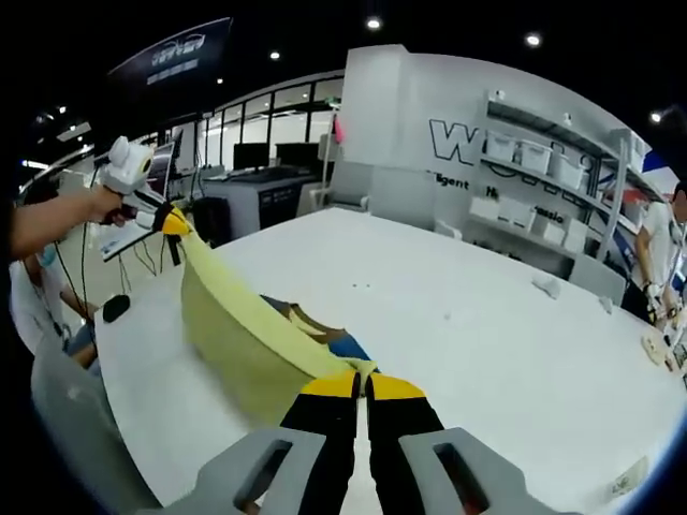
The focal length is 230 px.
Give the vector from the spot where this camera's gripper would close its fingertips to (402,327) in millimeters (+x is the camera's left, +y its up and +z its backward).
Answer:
(-79, -62, -305)

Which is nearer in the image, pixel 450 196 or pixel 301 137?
pixel 450 196

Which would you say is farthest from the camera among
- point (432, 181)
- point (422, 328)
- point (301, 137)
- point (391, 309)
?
point (301, 137)

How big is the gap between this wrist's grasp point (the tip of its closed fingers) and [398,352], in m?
0.270

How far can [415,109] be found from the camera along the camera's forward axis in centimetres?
212.2

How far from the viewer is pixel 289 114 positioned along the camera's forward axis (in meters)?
3.322

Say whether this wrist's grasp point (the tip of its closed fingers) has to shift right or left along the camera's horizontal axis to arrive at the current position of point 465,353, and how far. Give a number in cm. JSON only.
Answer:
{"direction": "right", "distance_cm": 19.6}

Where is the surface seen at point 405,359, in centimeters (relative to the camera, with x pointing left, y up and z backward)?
(-8.3, -15.6, -35.9)

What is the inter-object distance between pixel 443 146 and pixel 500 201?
91.4cm

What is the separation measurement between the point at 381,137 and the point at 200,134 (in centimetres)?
546.8

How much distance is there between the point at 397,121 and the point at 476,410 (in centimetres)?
267.8

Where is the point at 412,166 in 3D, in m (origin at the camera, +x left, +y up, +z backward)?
(-0.666, 1.201, -2.434)

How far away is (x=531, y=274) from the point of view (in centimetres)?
72.8

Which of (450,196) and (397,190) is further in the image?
(450,196)

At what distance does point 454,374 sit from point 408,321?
153 mm

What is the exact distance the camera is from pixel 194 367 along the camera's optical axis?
0.275 meters

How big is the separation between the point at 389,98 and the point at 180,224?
263.2 centimetres

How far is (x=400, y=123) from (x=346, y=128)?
2.148ft

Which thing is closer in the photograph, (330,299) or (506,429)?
(506,429)

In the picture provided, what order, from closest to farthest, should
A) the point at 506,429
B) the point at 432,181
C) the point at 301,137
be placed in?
the point at 506,429 < the point at 432,181 < the point at 301,137

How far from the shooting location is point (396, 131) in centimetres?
218.9

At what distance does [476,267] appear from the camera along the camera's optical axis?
713mm

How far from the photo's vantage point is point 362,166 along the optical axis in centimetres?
232.8

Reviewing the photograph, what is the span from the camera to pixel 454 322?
45.4 centimetres

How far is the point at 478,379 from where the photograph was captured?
12.57 inches

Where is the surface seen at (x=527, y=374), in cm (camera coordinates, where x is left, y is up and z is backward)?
(-33.6, -20.9, -31.4)

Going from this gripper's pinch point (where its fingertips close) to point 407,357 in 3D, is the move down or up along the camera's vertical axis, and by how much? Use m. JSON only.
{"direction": "down", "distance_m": 0.099}
